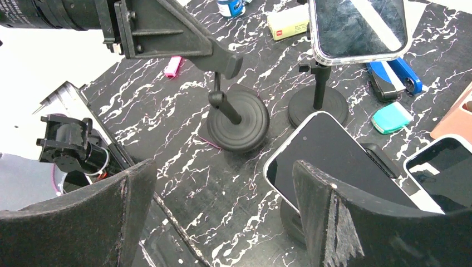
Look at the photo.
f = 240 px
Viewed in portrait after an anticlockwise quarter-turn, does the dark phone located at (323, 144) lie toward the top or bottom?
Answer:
top
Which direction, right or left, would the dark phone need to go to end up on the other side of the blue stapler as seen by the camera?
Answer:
right
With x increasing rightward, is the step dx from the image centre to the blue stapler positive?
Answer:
yes
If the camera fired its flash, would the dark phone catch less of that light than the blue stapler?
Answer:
no
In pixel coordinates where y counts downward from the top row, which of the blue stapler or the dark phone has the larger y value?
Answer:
the dark phone
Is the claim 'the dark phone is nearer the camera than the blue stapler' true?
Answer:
yes
